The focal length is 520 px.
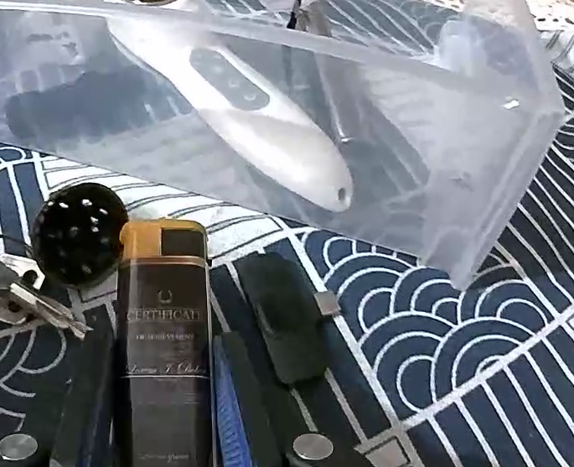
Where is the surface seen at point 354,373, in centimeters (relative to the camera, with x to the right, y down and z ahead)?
(2.1, 4.0, 14.7)

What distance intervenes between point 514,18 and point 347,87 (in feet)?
0.24

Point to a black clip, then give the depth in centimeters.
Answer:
[285,322], 15.5 centimeters

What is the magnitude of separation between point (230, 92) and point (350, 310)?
2.94 inches

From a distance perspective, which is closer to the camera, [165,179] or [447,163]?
[447,163]

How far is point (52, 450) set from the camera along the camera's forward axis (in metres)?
0.07

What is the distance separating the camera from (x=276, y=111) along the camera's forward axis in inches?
5.63

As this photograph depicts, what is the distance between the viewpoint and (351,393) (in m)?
0.14

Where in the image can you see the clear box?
[507, 104]

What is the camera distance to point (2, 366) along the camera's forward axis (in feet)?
0.44

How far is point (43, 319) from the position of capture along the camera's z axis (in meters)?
0.15

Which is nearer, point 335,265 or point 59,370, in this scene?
point 59,370

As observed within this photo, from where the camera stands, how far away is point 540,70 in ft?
0.41

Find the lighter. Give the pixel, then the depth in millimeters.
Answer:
(168,381), 110 millimeters

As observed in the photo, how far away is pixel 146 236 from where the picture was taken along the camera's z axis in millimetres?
130

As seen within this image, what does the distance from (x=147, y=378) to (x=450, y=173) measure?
9.6cm

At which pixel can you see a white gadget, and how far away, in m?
[239, 95], 0.142 m

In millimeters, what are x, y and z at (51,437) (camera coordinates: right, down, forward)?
(-38, 35, 77)

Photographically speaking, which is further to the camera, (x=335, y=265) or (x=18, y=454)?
(x=335, y=265)

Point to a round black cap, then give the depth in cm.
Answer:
[80,234], 14.8 cm

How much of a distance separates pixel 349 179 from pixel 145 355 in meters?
0.08

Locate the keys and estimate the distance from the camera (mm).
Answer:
(4, 284), 141 mm

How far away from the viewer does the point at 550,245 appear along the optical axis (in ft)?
0.61
